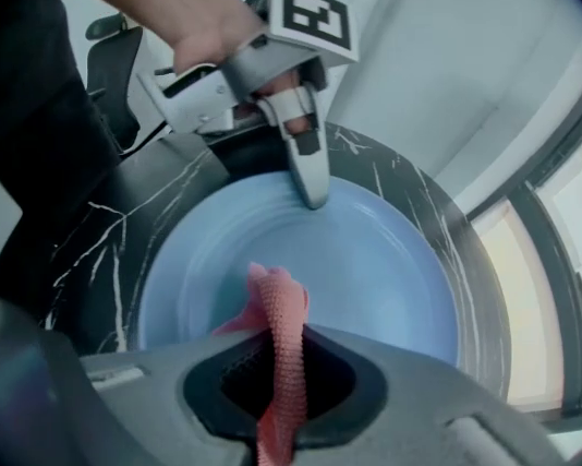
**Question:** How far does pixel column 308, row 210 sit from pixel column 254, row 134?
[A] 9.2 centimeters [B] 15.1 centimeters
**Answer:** [A] 9.2 centimeters

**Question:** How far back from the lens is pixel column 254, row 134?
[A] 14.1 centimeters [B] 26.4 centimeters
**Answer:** [A] 14.1 centimeters

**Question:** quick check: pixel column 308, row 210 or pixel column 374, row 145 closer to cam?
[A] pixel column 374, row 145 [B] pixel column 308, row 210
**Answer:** [B] pixel column 308, row 210

